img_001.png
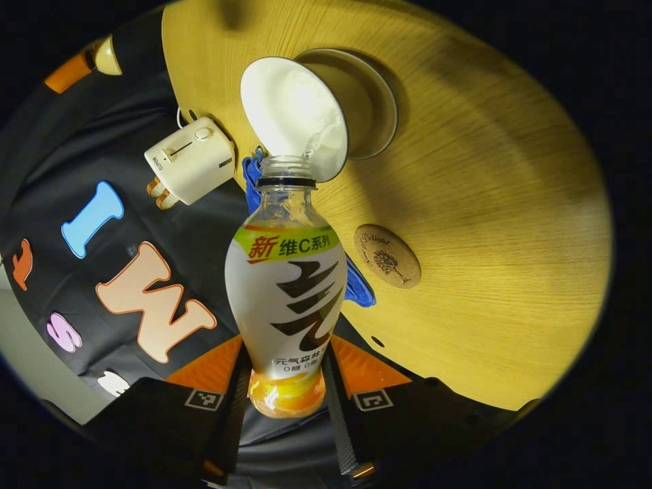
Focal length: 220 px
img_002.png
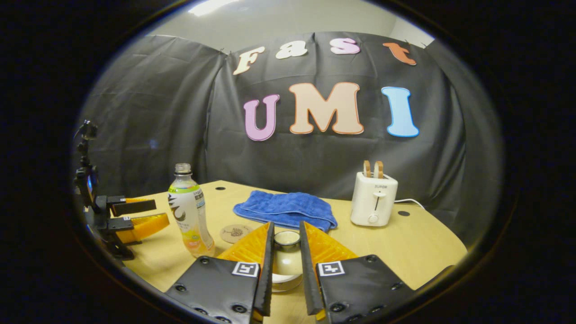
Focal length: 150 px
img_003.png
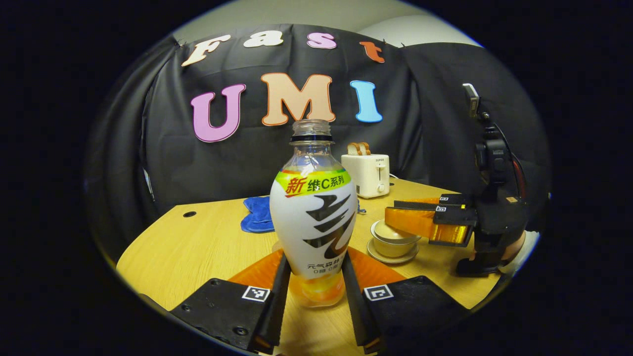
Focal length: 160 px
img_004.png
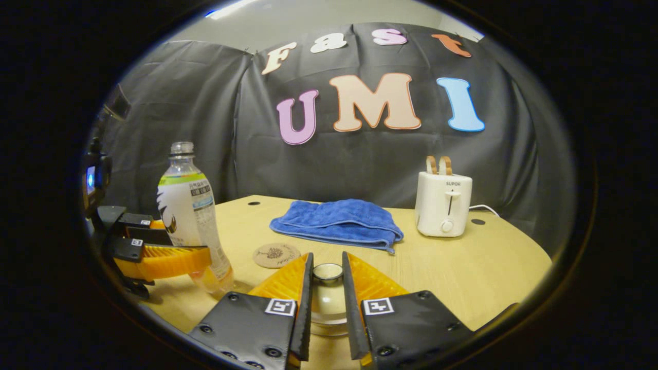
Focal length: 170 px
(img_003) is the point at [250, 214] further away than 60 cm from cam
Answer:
nope
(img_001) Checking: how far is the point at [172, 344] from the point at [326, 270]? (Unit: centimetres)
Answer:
74.2 cm
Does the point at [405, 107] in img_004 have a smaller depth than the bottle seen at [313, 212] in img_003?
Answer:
nope
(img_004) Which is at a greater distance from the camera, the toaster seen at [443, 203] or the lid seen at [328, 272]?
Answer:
the toaster
